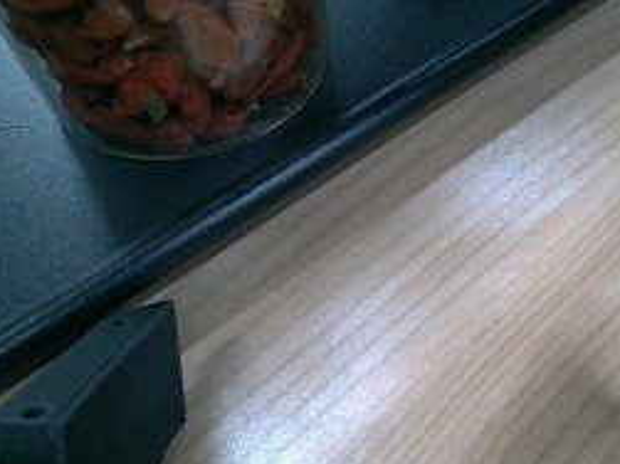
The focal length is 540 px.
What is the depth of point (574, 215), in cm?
12.2
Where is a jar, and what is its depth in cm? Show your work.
Pixel: (171, 77)
Endpoints: (33, 78), (319, 78)
Apparent span = 319 - 33 = 286 px
Real span ~ 5.7 cm
Distance from the camera = focal length * real span / apparent span = 540 * 5.7 / 286 = 10.8 cm
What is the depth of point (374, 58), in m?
0.127
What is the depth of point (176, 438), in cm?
9.9
